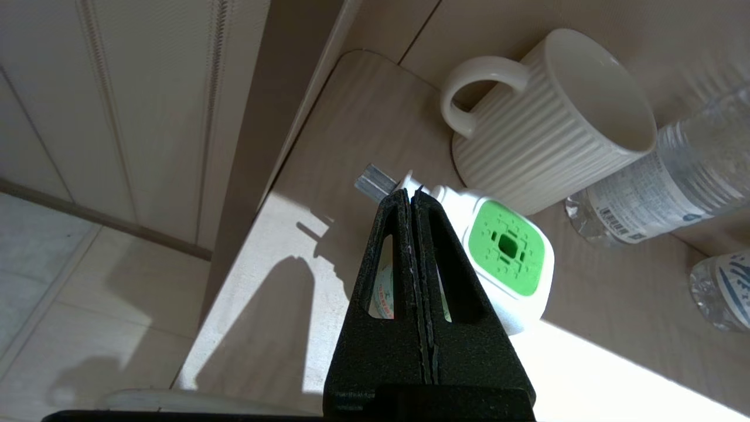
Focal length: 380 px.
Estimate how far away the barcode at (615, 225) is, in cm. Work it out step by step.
Real size: about 2.6 cm
Endpoints: (601, 209), (624, 234)
Size in the image = sqrt((624 - 601)^2 + (234 - 209)^2) = 34 px
Depth = focal length * real size / size in the image = 380 * 2.6 / 34 = 29.1 cm
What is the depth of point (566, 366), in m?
0.252
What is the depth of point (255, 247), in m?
0.199
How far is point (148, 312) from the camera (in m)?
0.883
